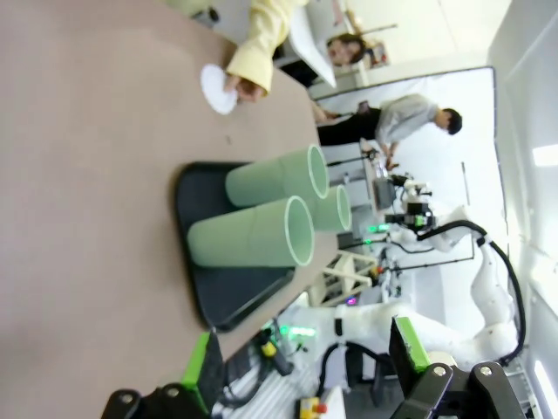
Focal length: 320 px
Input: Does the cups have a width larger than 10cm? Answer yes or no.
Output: No.
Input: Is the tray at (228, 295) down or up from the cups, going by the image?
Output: down
